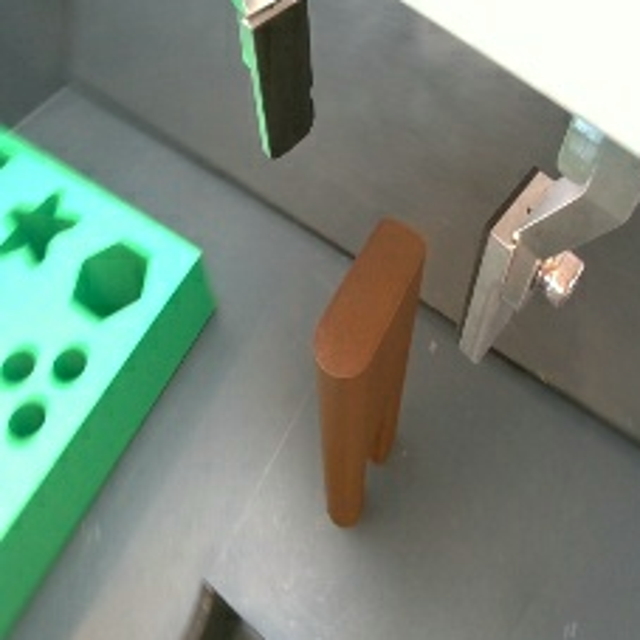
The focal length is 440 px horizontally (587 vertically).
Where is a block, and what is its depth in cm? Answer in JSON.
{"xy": [362, 342], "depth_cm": 16.4}
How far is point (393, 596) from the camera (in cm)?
26.3
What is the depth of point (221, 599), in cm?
21.1
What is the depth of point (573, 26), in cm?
7.1
